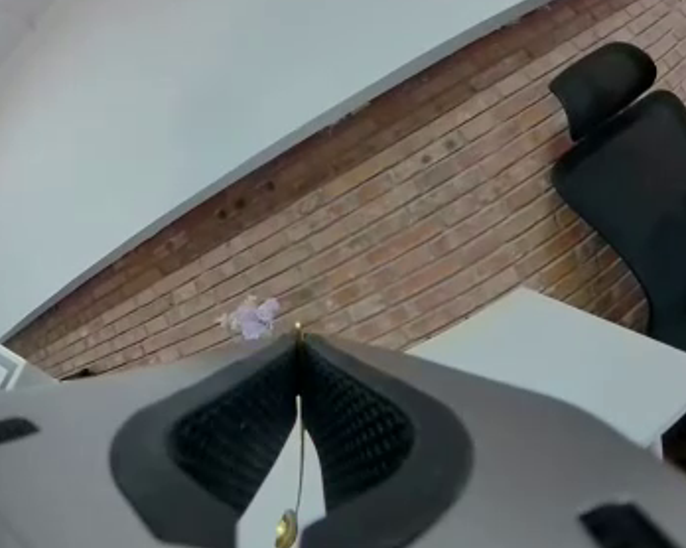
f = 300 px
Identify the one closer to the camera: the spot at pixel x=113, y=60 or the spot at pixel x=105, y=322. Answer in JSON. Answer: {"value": "spot at pixel x=113, y=60"}
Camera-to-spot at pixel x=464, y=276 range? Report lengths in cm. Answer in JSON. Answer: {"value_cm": 87.7}
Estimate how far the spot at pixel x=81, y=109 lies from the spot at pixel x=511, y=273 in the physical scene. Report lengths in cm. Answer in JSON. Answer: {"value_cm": 173.1}
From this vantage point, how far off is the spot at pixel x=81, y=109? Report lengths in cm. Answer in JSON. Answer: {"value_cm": 83.1}
